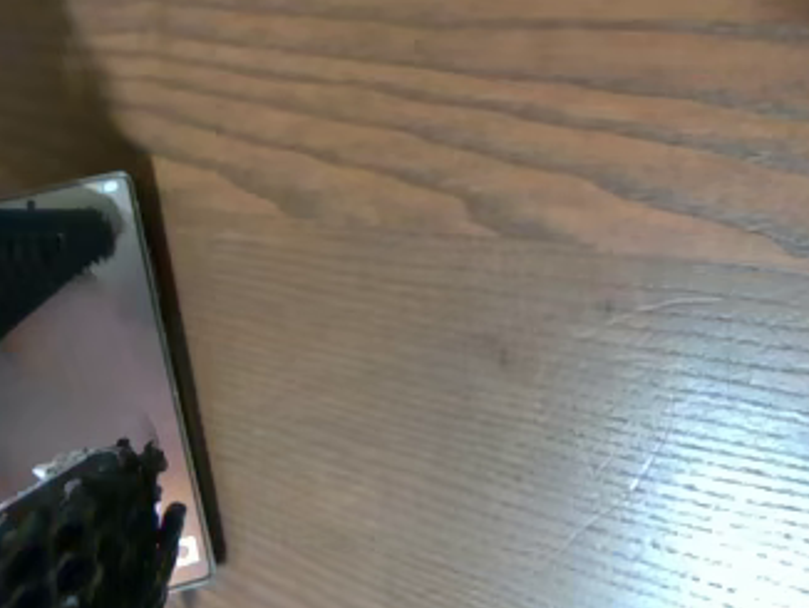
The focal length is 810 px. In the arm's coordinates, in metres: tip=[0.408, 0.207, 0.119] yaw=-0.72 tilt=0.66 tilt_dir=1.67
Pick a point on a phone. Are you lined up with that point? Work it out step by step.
Phone: at (68, 390)
Spot straight below the gripper: (773, 341)
Gap right in the picture ≈ -0.268 m
Gap up in the picture ≈ -0.041 m
Picture right, in the arm's axes = (cos(yaw), sin(yaw)) = (cos(-0.72), sin(-0.72)) = (0.752, -0.659)
Picture up, in the arm's axes = (-sin(yaw), cos(yaw)) = (0.659, 0.752)
Move = gap right × picture right + gap up × picture up = -0.268 × (0.752, -0.659) + (-0.041) × (0.659, 0.752) = (-0.229, 0.146) m
Goal = tip + move = (0.408, 0.207) + (-0.229, 0.146) = (0.179, 0.353) m
Distance to move = √((-0.229)² + 0.146²) = 0.272 m
Lined up (within 0.02 m)? 0.272 ≥ 0.02, so no
